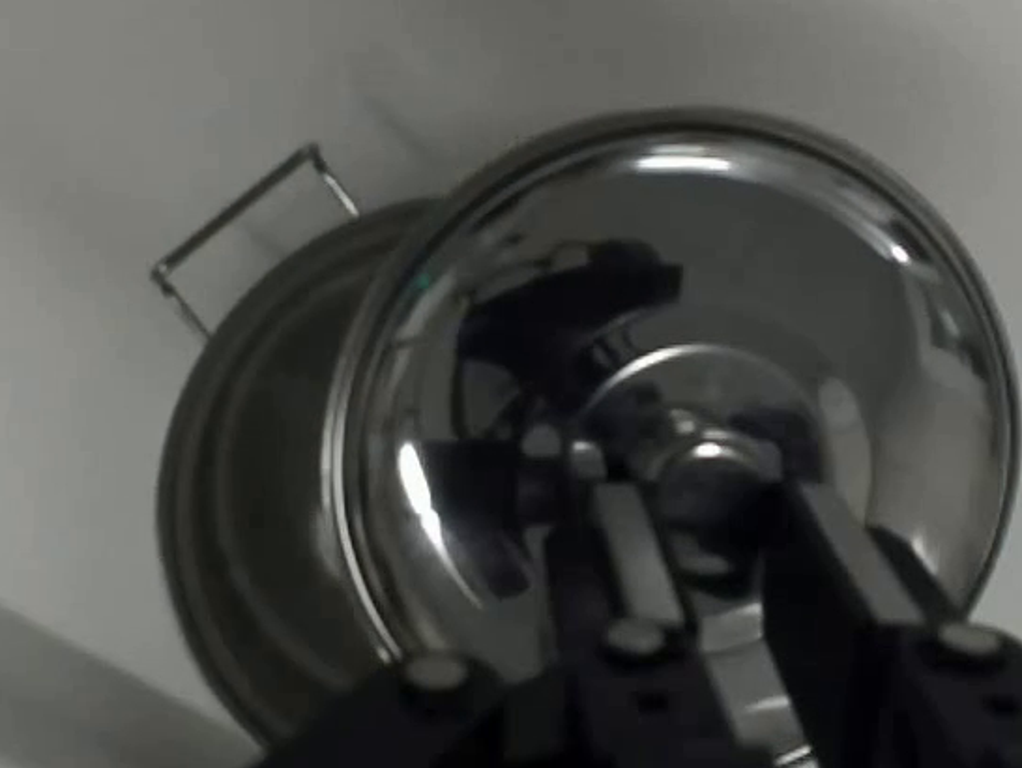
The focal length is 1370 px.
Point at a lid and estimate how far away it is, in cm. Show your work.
Pixel: (687, 295)
Endpoints: (355, 325), (1010, 498)
Span in pixels = sqrt((1010 - 355)^2 + (498 - 325)^2) = 677 px
Real span ≈ 9.6 cm
Depth = focal length * real span / span in pixels = 1370 * 9.6 / 677 = 19.4 cm
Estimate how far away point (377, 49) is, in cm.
24.1
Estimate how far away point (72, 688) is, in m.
0.247
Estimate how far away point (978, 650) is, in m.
0.128
